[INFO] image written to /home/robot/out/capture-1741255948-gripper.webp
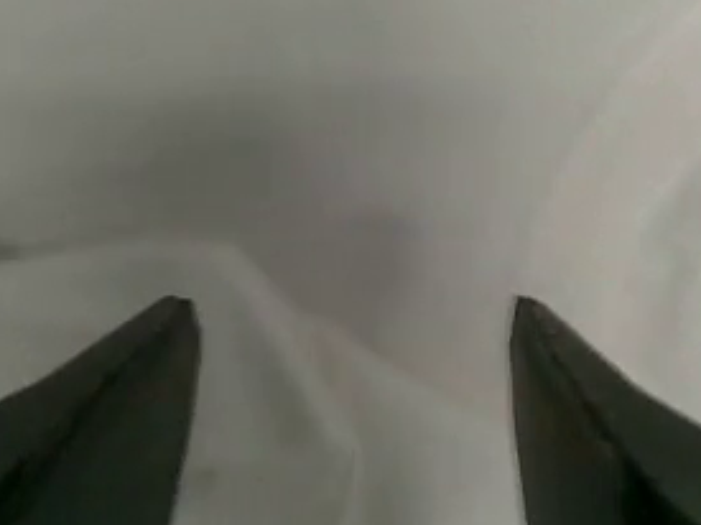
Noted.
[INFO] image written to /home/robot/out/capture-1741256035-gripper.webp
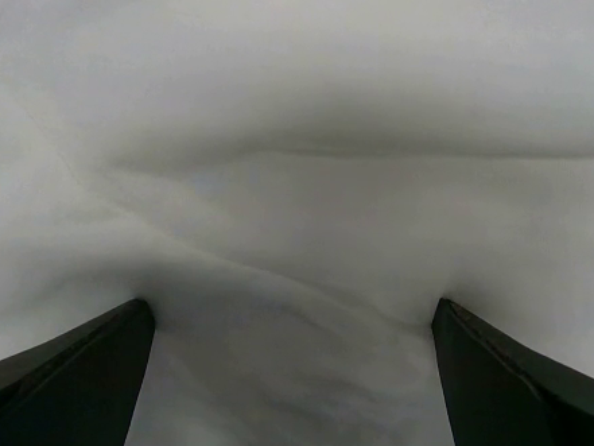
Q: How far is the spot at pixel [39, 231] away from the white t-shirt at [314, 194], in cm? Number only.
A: 7.4
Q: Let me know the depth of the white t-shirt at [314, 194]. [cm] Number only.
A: 14.1
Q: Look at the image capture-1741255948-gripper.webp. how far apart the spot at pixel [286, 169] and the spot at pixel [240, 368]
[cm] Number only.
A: 4.4
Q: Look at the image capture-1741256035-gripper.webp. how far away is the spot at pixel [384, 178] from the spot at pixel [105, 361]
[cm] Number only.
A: 8.2
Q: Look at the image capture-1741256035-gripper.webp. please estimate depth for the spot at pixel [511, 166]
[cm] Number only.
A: 13.9
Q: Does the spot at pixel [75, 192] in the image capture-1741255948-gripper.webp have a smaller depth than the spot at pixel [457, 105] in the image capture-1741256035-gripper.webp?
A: no
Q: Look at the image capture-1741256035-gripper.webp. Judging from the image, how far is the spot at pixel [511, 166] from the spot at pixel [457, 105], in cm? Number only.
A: 2.3
